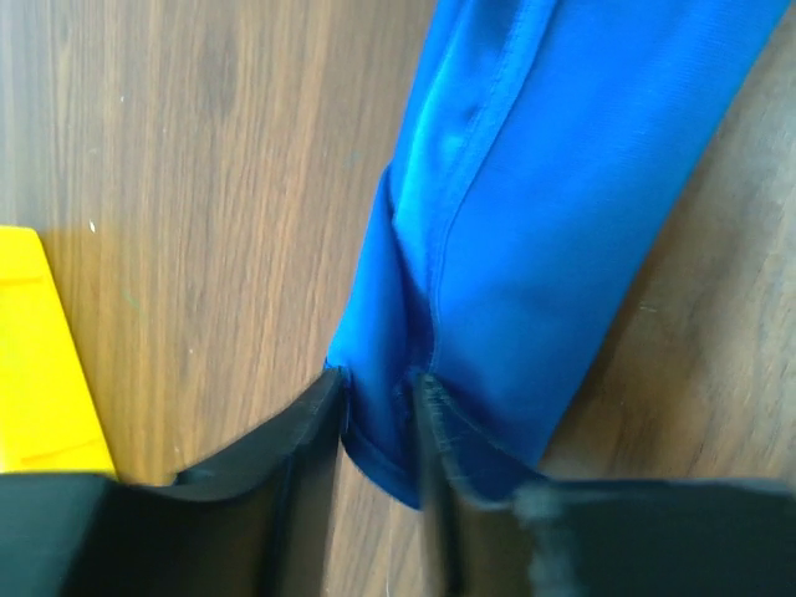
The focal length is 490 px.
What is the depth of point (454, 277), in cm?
12.9
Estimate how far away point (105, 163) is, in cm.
29.1
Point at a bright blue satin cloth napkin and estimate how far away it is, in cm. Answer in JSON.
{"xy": [562, 118], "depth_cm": 11.7}
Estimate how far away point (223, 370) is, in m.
0.240
